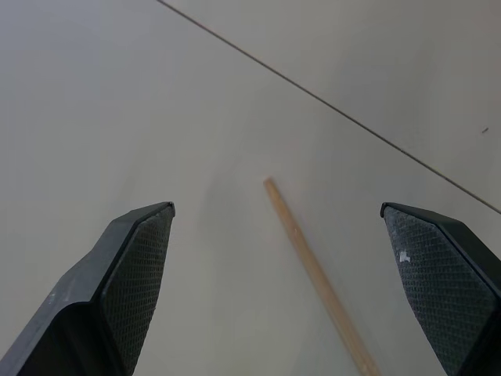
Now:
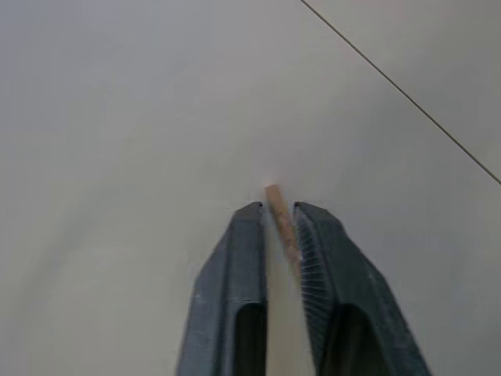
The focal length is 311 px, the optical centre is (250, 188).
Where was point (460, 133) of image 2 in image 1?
[378, 129]
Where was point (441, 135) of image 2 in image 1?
[364, 134]
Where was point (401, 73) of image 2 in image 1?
[327, 93]
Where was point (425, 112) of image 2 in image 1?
[350, 118]
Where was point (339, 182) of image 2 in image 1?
[294, 183]
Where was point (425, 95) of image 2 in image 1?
[347, 106]
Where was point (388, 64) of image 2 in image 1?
[316, 88]
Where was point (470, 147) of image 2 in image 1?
[387, 138]
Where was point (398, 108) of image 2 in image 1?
[329, 120]
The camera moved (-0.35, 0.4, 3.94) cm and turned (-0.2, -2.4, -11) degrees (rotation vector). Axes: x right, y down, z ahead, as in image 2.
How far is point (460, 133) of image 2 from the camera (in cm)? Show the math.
Match in image 1: (378, 129)
Lens distortion: small
With the camera's turn undone = (378, 129) rotated by (0.2, 2.4, 11) degrees = (403, 154)
Disparity in x = 403 - 460 = -57 px
Pixels from centre = 403 - 250 = 153 px
Depth = (focal length * move right - pixels from centre * move ahead) / disparity = (311 * (-0.35) - 153 * 3.94) / (-57) = (-108.85 - 602.82) / (-57) = -711.67 / (-57) = 12.5 cm
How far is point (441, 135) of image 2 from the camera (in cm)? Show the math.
Match in image 1: (364, 134)
Lens distortion: small
With the camera's turn undone = (364, 134) rotated by (0.2, 2.4, 11) degrees = (388, 156)
Disparity in x = 388 - 441 = -53 px
Pixels from centre = 388 - 250 = 138 px
Depth = (focal length * move right - pixels from centre * move ahead) / disparity = (311 * (-0.35) - 138 * 3.94) / (-53) = (-108.85 - 543.72) / (-53) = -652.57 / (-53) = 12.3 cm
